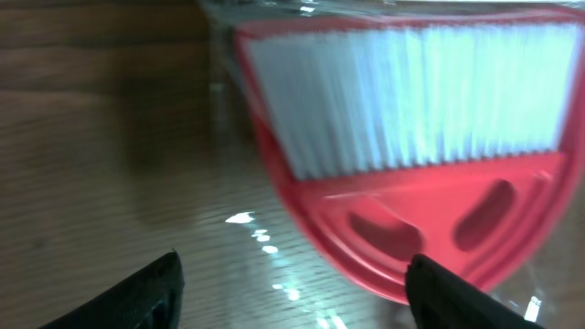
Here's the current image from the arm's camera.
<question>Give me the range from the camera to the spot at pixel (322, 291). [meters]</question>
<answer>Somewhere near 0.164 m.</answer>
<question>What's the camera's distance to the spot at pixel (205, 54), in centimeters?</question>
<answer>Maybe 14.2 cm.</answer>
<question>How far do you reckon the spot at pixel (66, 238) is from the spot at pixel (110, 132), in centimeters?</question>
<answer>Around 5.5 cm.</answer>
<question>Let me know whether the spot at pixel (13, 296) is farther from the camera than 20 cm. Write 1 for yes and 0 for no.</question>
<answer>0</answer>
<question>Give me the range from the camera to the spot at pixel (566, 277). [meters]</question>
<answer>The spot at pixel (566, 277) sits about 0.196 m away.</answer>
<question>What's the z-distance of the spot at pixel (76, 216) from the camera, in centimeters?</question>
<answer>Looks like 13.9 cm.</answer>
